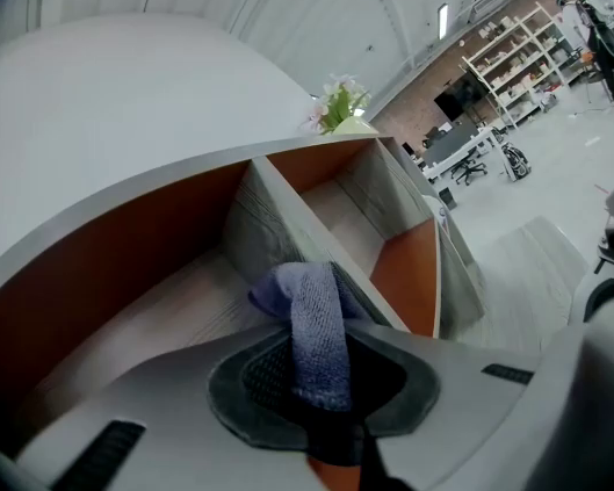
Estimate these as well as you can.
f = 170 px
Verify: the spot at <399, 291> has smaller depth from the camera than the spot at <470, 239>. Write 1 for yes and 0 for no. 1
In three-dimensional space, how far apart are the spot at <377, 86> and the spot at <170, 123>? 4.808 m or so.
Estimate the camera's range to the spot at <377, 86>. 2.947 m from the camera.
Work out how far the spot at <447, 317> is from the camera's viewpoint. 0.408 m from the camera.
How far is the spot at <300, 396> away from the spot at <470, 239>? My estimate is 2.224 m.
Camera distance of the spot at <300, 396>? Around 0.075 m.
